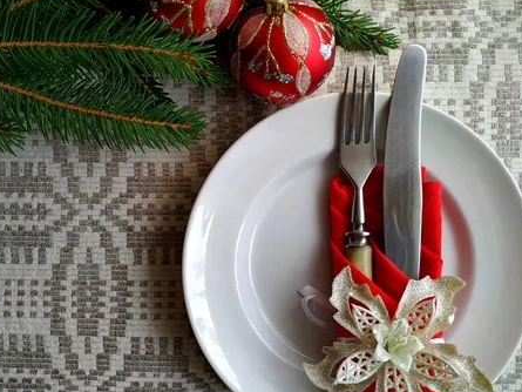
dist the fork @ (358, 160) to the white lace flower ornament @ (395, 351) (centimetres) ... 11.4
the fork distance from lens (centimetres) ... 56.4
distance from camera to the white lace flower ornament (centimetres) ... 52.6
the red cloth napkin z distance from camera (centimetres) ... 54.9
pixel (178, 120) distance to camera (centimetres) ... 53.7
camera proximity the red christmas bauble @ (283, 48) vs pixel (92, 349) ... red christmas bauble @ (283, 48)
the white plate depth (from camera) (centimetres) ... 58.3
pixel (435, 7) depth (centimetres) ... 59.2
